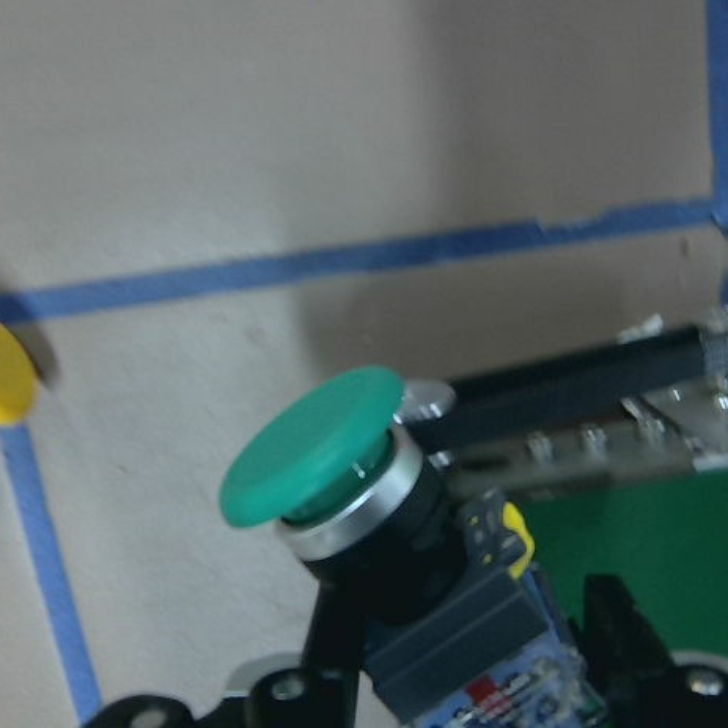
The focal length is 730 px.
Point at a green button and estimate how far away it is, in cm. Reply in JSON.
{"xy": [316, 456], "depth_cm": 12.7}
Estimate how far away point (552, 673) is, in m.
0.132
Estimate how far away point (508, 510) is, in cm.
14.3
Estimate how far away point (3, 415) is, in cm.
20.8
